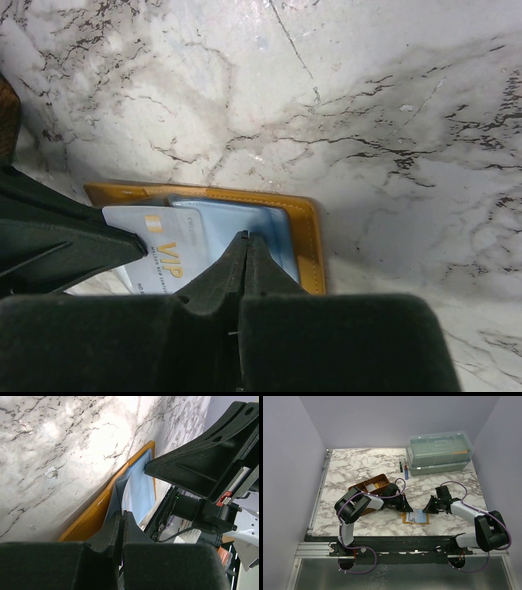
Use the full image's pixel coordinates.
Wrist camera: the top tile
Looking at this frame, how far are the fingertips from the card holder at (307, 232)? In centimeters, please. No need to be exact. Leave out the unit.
3
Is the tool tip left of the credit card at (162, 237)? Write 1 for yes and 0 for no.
0
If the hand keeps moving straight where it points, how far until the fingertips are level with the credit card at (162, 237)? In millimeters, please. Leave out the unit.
16
